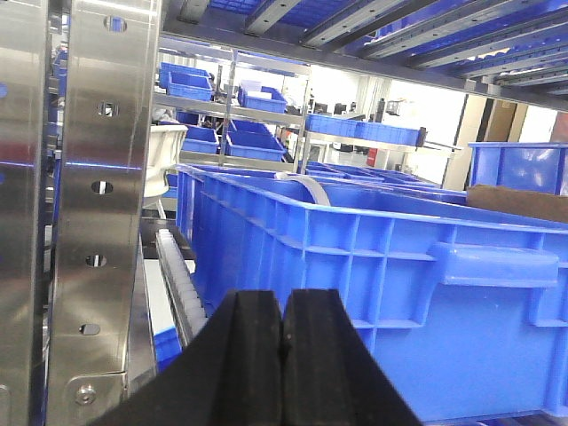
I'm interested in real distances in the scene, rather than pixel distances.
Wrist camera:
(1) Any idea how far the spot at (x=380, y=40) is from the spot at (x=502, y=207)?
Solution: Approx. 20 inches
(2) How much farther from the viewer is the spot at (x=103, y=189) than the spot at (x=194, y=344)?
Solution: Approx. 7 inches
(3) How far back from the lens is the spot at (x=340, y=412)?
Solution: Approx. 3 inches
(4) Which lies at the greater depth: the spot at (x=209, y=219) or the spot at (x=502, y=207)?
Solution: The spot at (x=502, y=207)
(5) I wonder if the spot at (x=63, y=239) is further away from the camera than the spot at (x=380, y=40). Reply YES or NO.
Solution: NO
(6) Determine the distance from the spot at (x=194, y=344) to the spot at (x=209, y=219).
Solution: Approx. 18 inches
(7) How far apart, point to point, are the spot at (x=63, y=239) and the spot at (x=340, y=412)?
Solution: Approx. 9 inches
